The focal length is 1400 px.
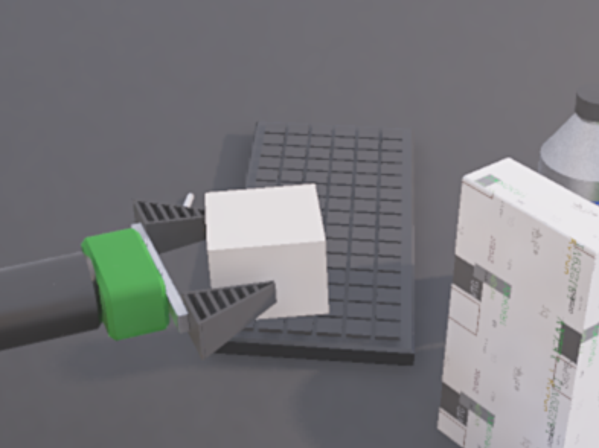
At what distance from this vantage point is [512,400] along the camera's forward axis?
788 mm

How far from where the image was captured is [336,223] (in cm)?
101.8

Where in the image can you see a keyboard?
[355,241]

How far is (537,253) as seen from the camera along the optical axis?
2.403 feet

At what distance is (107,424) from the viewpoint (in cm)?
84.8

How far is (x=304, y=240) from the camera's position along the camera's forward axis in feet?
2.419

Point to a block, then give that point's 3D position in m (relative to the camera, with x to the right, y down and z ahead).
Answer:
(270,246), at (-0.015, 0.012, 0.735)

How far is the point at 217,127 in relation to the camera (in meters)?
1.173

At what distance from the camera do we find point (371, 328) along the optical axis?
36.04 inches
